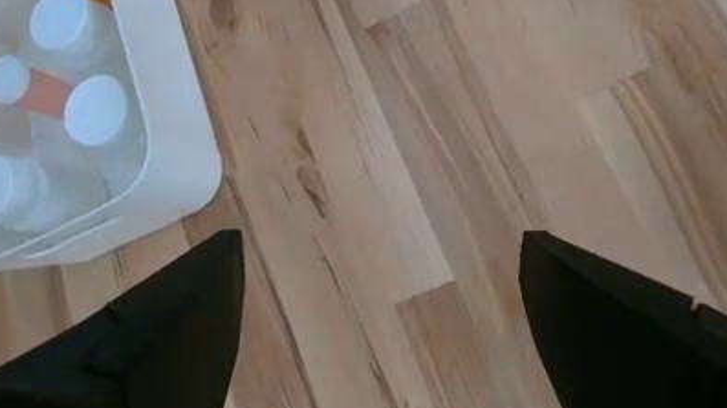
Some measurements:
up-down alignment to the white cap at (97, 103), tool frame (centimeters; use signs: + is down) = 2.3
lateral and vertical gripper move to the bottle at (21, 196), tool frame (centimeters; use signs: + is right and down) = -16.8, 7.0
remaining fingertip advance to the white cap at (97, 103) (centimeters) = 18.2
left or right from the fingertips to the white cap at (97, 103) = left
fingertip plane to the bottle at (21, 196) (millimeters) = 175
